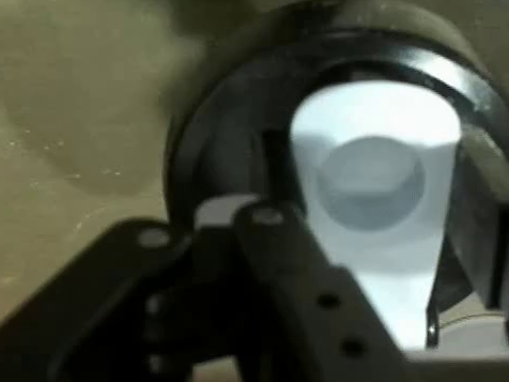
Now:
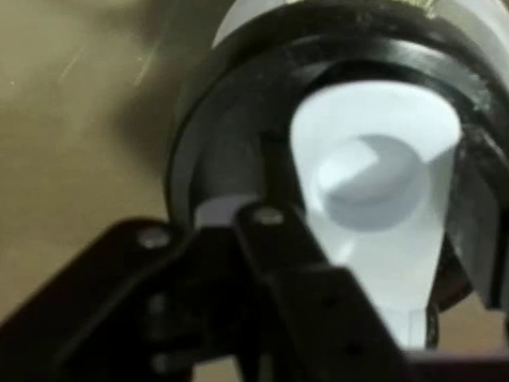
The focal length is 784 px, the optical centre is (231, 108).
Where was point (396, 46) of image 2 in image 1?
moved
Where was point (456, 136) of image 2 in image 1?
moved
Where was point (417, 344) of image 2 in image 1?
moved
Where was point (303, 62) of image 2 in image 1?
moved
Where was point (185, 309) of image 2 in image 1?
on the gripper
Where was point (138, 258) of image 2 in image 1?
on the gripper
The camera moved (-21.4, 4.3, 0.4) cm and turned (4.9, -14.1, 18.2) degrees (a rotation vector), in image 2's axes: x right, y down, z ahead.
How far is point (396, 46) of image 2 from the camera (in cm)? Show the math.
Same point in image 1: it moved, so can't triangulate
Estimated depth ≈ 16.8 cm
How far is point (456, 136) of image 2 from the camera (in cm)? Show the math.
Same point in image 1: it moved, so can't triangulate
Estimated depth ≈ 16.3 cm
